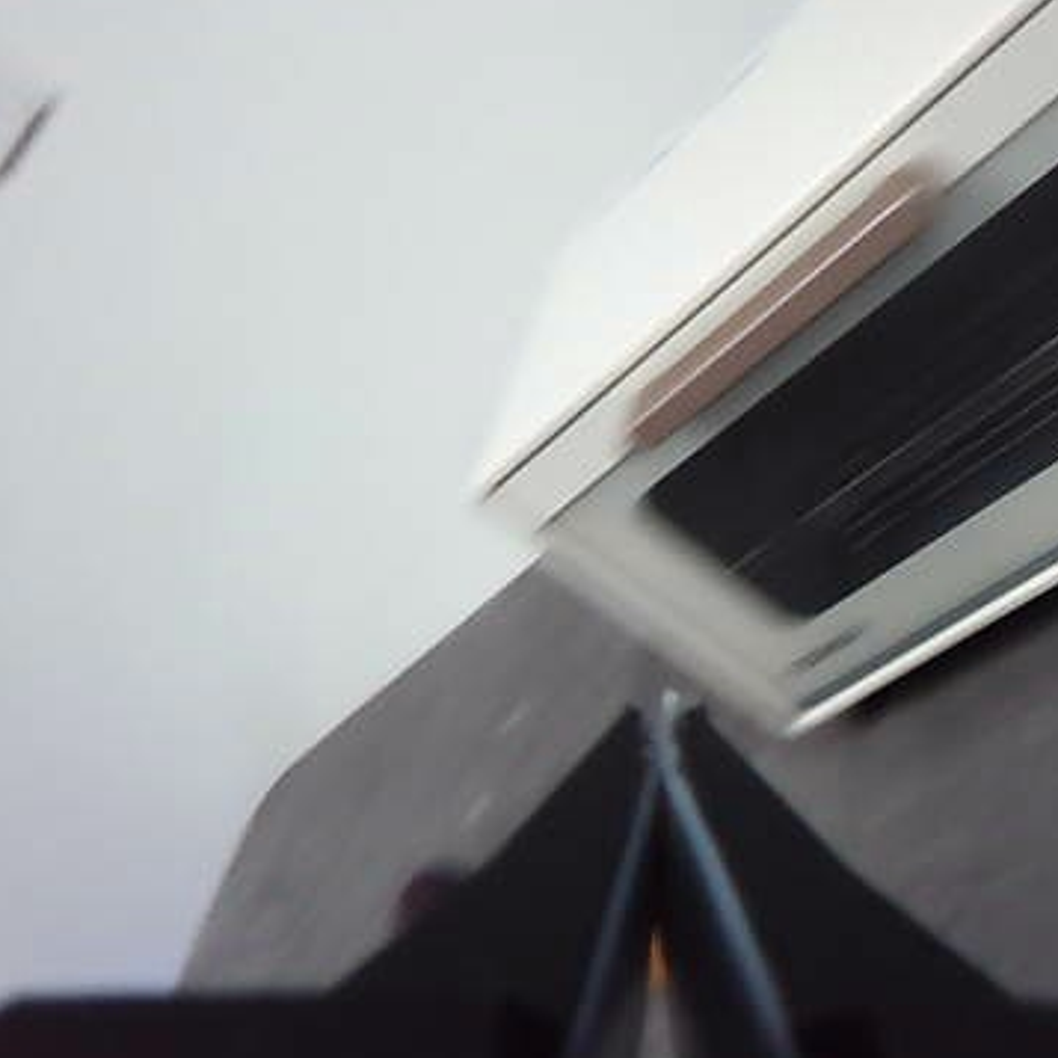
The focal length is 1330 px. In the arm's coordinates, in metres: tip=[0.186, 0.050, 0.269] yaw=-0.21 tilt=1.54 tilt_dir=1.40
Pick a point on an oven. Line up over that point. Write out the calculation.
Oven: pixel (1006, 336)
Where the gripper would land: below the image
Gap right in the image ≈ 0.039 m
Gap up in the image ≈ 0.306 m
Image right, in the arm's axes = (cos(yaw), sin(yaw)) = (cos(-0.21), sin(-0.21)) = (0.978, -0.208)
Image up, in the arm's axes = (-sin(yaw), cos(yaw)) = (0.208, 0.978)
Move = gap right × image right + gap up × image up = 0.039 × (0.978, -0.208) + 0.306 × (0.208, 0.978) = (0.102, 0.291) m
Goal = tip + move = (0.186, 0.050) + (0.102, 0.291) = (0.288, 0.341) m
Length of the move = √(0.102² + 0.291²) = 0.308 m
Lined up before the move (within 0.02 m)? 0.308 ≥ 0.02, so no
